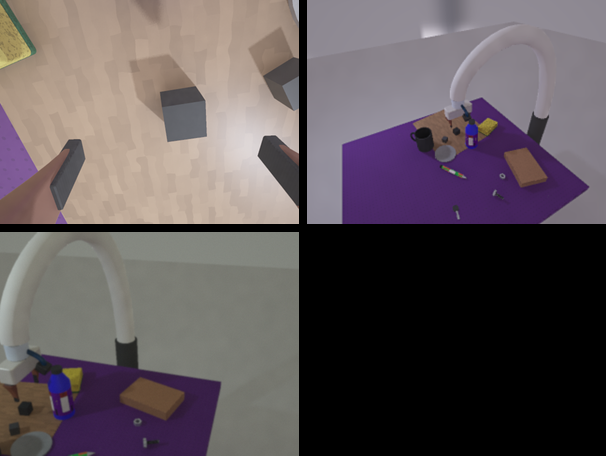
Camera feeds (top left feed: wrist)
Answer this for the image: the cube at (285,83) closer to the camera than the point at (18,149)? yep
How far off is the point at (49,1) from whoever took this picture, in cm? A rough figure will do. Estimated at 12 cm.
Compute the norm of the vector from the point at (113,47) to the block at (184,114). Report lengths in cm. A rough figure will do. 7 cm or so.
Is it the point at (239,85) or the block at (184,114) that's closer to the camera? The block at (184,114), by the look of it.
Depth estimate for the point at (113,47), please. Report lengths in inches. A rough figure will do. Roughly 5 in.
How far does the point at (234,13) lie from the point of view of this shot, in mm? 124 mm.
